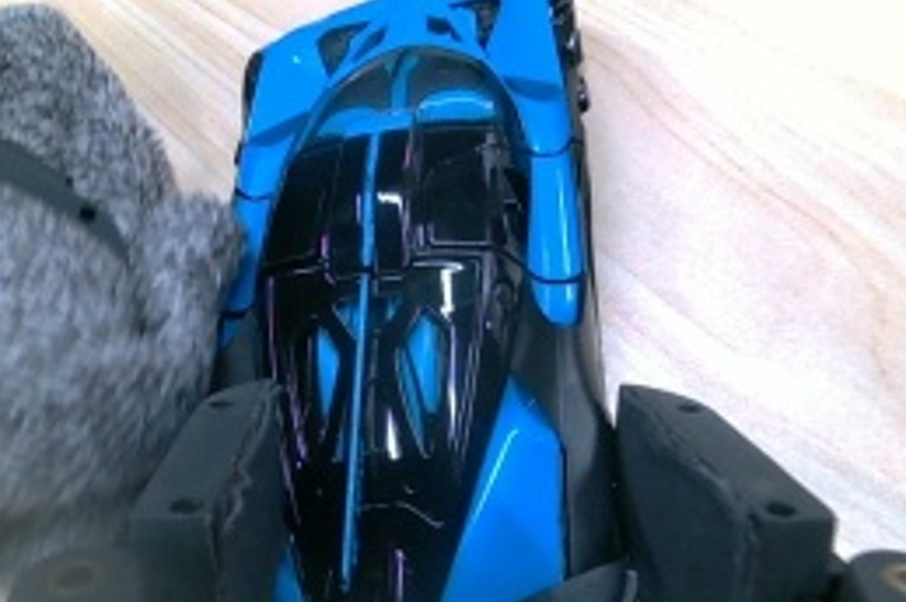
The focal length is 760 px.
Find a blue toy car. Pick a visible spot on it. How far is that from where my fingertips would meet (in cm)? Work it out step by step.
Where the fingertips would meet: pixel (440, 442), depth ≈ 11.2 cm
Blue toy car: pixel (414, 302), depth ≈ 11.2 cm
Ahead = object depth - fingertip depth = 11.2 - 11.2 = 0.0 cm
Right of the fingertips ≈ -0.4 cm
Down from the fingertips ≈ -2.1 cm
Total distance = √(ahead² + right² + down²) = √(0.0² + (-0.4)² + (-2.1)²) = 2.1 cm
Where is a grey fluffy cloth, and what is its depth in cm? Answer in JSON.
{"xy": [12, 449], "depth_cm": 10.7}
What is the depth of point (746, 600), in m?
0.067
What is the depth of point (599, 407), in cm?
10.1
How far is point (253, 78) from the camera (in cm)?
15.7
